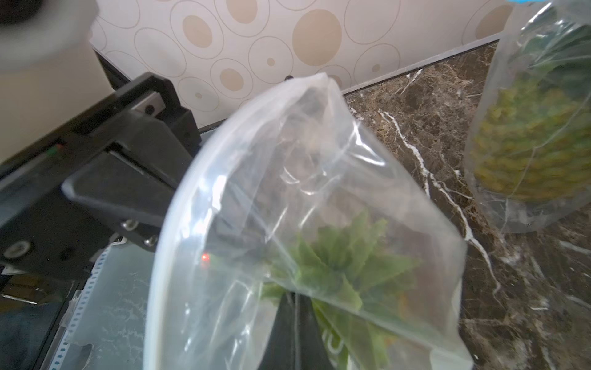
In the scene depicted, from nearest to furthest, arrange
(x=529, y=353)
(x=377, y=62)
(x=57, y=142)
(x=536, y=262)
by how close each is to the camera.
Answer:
(x=57, y=142)
(x=529, y=353)
(x=536, y=262)
(x=377, y=62)

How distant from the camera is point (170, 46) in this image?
1.506ft

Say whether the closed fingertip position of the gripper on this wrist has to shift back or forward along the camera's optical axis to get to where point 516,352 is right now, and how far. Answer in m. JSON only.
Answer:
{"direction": "forward", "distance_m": 0.115}

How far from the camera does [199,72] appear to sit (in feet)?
1.665

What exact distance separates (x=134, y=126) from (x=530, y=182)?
335 millimetres

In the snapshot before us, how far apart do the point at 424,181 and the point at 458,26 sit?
0.340 m

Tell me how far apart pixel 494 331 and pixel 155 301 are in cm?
32.2

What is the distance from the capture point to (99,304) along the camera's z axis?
48.6cm

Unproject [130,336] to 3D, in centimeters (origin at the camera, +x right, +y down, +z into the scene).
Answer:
(-32.6, 28.1, 40.9)

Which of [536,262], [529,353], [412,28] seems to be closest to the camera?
[529,353]

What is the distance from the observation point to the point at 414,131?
1.190 ft

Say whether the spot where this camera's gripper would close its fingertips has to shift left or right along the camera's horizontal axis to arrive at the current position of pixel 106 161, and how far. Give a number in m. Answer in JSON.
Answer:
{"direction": "left", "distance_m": 0.078}

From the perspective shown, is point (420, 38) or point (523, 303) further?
point (420, 38)

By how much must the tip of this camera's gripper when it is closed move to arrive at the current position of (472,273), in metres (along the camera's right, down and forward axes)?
(0.215, 0.050, 0.155)

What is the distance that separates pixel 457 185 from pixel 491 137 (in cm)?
9.2

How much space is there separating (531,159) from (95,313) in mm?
800

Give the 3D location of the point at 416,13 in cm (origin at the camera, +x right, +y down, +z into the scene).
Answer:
(23.8, -31.0, 40.3)

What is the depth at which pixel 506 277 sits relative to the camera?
23.7cm

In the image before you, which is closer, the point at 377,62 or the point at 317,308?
the point at 317,308

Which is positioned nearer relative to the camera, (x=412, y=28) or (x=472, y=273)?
(x=472, y=273)

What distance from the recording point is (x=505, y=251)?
0.809 ft

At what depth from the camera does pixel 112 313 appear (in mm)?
456

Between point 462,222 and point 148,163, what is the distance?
34.8 centimetres

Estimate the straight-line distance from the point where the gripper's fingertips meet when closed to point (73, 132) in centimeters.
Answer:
12.2

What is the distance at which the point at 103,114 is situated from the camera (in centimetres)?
10.1

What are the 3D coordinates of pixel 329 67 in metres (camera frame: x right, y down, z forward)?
(0.083, -0.258, 0.491)

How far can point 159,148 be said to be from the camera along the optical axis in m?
0.096
